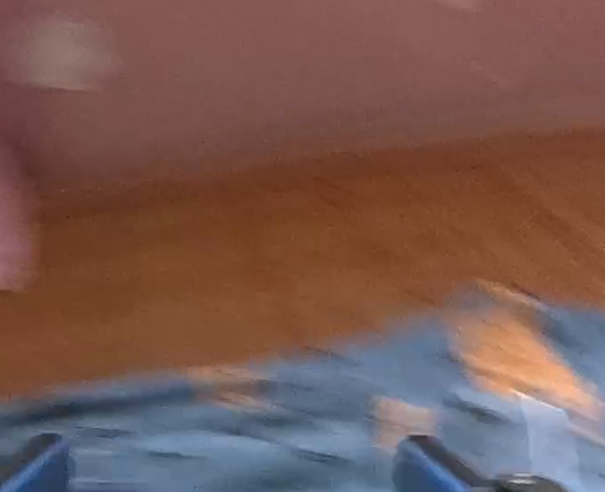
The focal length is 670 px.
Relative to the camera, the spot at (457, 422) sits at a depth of 25.6 cm.
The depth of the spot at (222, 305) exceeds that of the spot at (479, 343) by 6.3 cm.
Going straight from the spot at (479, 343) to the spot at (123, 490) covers 16.1 cm.
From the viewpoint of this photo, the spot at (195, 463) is 23.5 cm away.
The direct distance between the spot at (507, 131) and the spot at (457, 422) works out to 35.1 cm.
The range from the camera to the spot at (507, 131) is 54.6 cm.
